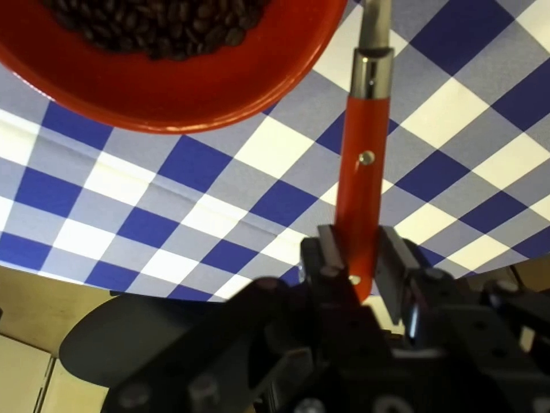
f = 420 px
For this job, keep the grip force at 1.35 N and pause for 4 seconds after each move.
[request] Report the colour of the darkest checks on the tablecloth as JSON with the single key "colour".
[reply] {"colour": "blue"}
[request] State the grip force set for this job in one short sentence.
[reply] The grip force is set to 1.35 N.
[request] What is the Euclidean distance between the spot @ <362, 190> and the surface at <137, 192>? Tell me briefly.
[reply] Just about 8.9 in.
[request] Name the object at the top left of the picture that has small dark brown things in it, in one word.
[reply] Bowl
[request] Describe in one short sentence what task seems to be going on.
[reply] The gripper is holding a red-handled utensil by a bowl of what look like coffee beans, perhaps to scoop them.
